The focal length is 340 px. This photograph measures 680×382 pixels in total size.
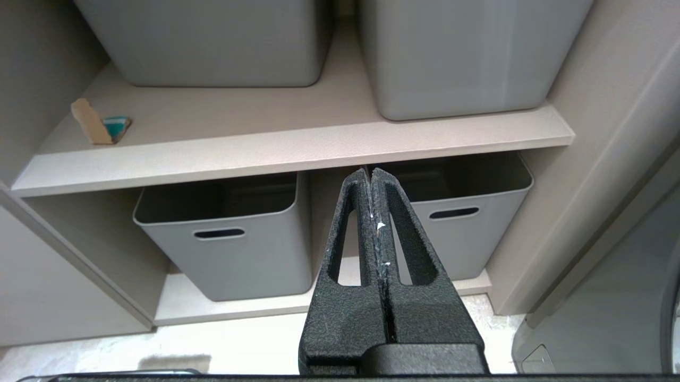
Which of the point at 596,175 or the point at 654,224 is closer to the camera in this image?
the point at 654,224

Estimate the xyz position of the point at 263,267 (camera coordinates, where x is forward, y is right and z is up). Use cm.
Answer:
(64.4, -14.8, -14.1)

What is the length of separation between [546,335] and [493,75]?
421mm

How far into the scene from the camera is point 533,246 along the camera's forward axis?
57.0 cm

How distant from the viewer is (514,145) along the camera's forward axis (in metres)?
0.447

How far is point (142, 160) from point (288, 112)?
0.208m

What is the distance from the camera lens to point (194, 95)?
554 millimetres

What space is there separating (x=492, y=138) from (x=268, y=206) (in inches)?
23.40

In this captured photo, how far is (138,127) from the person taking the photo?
50.4 cm

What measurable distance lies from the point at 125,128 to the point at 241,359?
492 mm

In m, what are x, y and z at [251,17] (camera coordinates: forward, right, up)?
(0.461, -0.122, 0.235)

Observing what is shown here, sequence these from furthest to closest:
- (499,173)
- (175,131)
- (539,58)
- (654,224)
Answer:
(499,173) > (175,131) > (539,58) > (654,224)

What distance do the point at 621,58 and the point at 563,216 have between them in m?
0.220

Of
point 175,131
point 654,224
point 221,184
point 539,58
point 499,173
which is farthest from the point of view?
point 221,184

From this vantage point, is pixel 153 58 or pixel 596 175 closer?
pixel 596 175

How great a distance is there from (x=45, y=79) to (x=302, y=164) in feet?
1.364

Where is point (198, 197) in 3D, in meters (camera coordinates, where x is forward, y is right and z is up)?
(0.758, -0.317, -0.013)

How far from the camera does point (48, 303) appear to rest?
23.87 inches

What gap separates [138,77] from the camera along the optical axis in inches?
21.86

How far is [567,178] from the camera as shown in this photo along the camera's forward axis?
0.470 m

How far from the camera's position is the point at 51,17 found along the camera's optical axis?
1.750ft

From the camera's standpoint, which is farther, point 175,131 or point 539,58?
point 175,131

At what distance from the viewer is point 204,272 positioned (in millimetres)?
642
